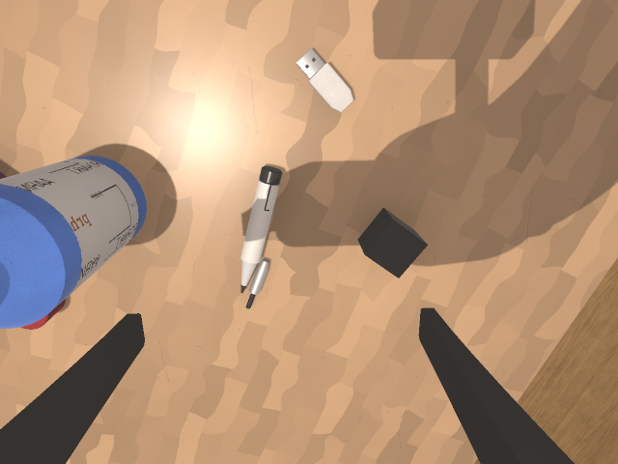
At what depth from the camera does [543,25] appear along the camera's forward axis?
23.7cm

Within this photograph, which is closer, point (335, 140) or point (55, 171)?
point (55, 171)

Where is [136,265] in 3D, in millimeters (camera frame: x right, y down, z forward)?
(-119, 23, 276)

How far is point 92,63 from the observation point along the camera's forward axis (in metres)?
0.234

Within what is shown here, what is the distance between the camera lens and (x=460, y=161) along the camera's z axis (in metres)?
0.261

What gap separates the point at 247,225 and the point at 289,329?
86 mm

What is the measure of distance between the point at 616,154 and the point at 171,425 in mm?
382

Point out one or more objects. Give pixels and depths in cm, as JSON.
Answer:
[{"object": "marker", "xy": [259, 221], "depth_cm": 25.5}, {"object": "bottle", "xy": [62, 231], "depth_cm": 17.1}, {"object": "plug", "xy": [258, 280], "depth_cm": 27.5}, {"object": "block", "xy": [391, 243], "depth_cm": 24.8}]

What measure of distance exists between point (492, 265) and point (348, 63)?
0.567 feet

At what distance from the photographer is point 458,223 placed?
0.904 ft

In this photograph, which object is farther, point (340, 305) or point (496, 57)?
point (340, 305)

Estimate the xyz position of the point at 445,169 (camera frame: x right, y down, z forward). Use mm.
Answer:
(90, -41, 263)

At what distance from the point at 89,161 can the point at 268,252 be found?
0.123 meters

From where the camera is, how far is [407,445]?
0.339 metres

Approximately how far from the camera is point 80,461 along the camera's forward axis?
1.085 feet

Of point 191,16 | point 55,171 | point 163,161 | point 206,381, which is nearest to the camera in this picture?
point 55,171

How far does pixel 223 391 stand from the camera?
31.4cm

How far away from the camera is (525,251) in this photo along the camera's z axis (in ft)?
0.933
